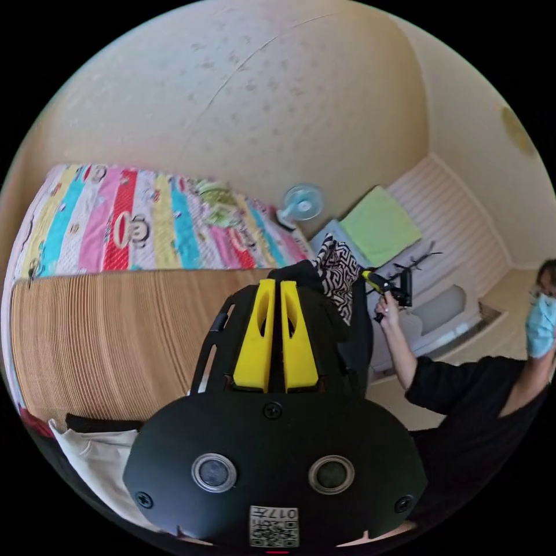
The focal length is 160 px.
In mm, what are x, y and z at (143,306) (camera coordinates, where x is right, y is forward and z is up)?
(-488, 452, -82)

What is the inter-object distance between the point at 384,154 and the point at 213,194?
2.177m

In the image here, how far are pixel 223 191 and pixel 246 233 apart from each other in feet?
1.241

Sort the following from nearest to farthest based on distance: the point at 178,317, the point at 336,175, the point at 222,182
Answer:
the point at 178,317
the point at 222,182
the point at 336,175

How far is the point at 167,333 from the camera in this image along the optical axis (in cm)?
47.2

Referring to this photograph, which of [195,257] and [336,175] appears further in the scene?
[336,175]

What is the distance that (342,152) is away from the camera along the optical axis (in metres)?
1.313

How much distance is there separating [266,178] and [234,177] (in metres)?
0.310

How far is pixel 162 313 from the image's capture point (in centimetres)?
49.3

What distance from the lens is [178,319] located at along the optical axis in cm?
52.5

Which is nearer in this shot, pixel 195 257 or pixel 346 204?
pixel 195 257

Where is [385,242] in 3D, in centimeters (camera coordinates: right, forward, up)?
(153.6, 207.5, 60.6)

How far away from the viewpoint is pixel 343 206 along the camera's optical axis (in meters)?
2.253

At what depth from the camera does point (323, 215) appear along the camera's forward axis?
2.273 m

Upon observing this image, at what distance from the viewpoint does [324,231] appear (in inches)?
95.68

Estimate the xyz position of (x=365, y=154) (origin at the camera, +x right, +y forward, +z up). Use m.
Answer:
(0.996, 1.415, 1.534)

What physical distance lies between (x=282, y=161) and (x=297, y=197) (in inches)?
14.62

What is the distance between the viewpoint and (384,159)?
156.1cm

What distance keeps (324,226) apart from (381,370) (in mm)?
2786

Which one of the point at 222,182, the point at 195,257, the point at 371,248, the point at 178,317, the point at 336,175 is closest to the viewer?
the point at 178,317

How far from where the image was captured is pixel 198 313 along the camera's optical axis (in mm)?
599

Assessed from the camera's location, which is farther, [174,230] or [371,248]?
[371,248]

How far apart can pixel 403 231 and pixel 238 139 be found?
2.308m
